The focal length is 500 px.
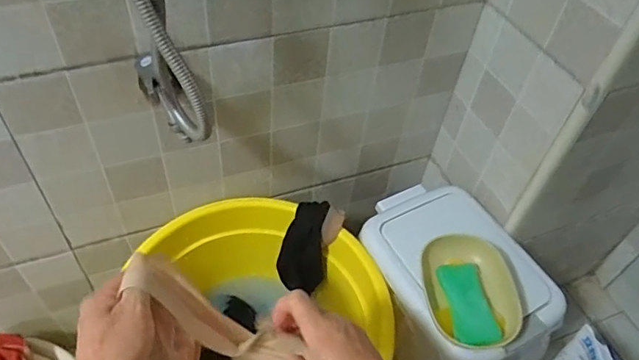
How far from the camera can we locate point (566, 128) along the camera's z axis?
1.964ft

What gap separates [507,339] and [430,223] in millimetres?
193

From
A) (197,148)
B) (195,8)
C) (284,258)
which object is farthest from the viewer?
(284,258)

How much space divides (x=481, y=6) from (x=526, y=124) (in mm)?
173

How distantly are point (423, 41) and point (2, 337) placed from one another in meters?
0.759

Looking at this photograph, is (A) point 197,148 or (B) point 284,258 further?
(B) point 284,258

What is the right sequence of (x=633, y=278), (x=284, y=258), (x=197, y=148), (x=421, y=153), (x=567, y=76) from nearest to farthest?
(x=567, y=76) → (x=197, y=148) → (x=284, y=258) → (x=421, y=153) → (x=633, y=278)

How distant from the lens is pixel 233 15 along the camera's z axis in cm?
54.4

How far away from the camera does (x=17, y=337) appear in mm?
762

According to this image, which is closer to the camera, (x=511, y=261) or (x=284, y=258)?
(x=511, y=261)

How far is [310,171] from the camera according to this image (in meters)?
0.789

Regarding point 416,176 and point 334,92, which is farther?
point 416,176

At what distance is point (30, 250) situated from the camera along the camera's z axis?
2.230ft

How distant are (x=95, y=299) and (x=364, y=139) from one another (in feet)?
1.631

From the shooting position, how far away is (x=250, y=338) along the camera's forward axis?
0.476m

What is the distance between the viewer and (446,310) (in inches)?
24.70

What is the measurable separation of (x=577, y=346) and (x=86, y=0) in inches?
31.62

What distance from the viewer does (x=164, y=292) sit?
0.420 m

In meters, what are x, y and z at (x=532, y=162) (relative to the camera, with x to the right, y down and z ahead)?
(0.280, -0.023, 0.666)

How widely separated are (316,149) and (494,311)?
0.332 m

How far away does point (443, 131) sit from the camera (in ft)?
2.714

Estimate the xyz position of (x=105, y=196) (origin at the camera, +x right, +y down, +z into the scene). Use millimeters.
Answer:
(-291, 22, 669)

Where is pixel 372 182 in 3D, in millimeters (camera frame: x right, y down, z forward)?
(93, 5, 888)
